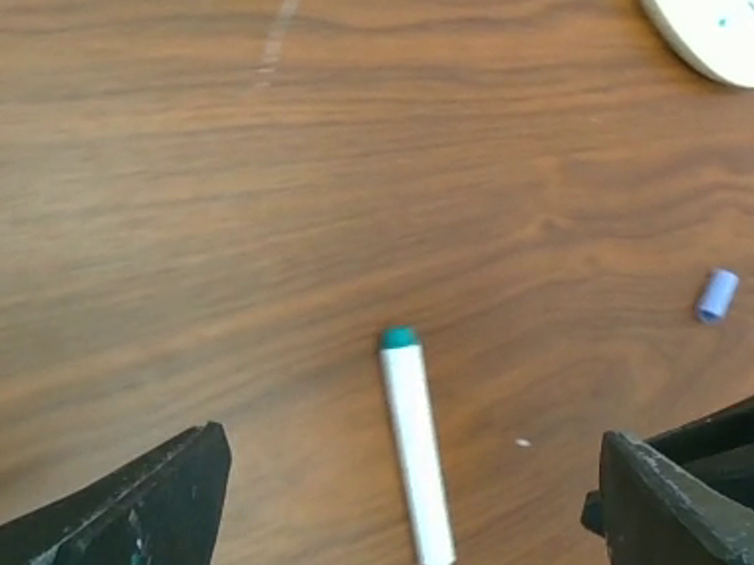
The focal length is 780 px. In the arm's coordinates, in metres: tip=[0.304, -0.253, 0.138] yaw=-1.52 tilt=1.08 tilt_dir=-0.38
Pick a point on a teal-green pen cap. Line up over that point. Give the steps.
Teal-green pen cap: pixel (397, 338)
Where the gripper would land: (180, 427)
Error right in the image ~ 0.079 m
Error up in the image ~ 0.031 m
Image right, in the arm's axes = (cos(yaw), sin(yaw)) = (cos(-1.52), sin(-1.52)) = (0.051, -0.999)
Image up, in the arm's axes = (-sin(yaw), cos(yaw)) = (0.999, 0.051)
Move = error right * image right + error up * image up = 0.079 * (0.051, -0.999) + 0.031 * (0.999, 0.051) = (0.035, -0.077) m
Target = tip + move = (0.304, -0.253) + (0.035, -0.077) = (0.339, -0.330) m
Length of the move = sqrt(0.035**2 + (-0.077)**2) = 0.085 m
Lined up before moving (within 0.02 m)? 0.085 >= 0.02, so no
